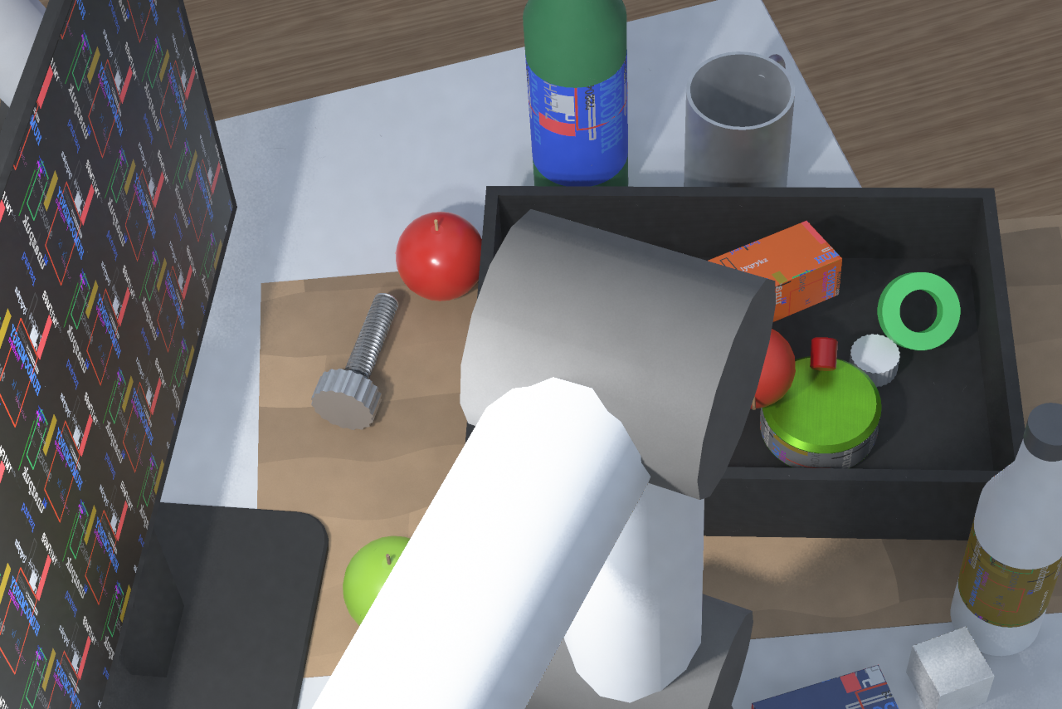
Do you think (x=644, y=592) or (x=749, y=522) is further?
(x=749, y=522)

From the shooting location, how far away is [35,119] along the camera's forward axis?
95.5cm

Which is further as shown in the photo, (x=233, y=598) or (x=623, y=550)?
(x=233, y=598)

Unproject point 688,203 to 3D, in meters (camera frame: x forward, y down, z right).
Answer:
(1.434, -0.114, 0.119)

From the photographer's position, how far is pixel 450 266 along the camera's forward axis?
1427 mm

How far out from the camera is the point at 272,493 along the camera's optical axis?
1376 mm

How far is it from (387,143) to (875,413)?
0.482 meters

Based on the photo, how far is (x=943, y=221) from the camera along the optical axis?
1.436 metres

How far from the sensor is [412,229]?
144.1cm

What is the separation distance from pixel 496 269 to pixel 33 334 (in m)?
0.282

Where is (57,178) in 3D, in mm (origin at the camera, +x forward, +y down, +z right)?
(992, -92, -247)

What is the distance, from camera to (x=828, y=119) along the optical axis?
111.52 inches

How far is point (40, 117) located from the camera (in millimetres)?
962

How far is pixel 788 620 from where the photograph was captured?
4.248 feet

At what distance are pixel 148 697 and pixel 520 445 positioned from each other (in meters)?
0.564

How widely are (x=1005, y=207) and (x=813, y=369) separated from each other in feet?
4.734

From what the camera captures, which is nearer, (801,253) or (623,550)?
(623,550)
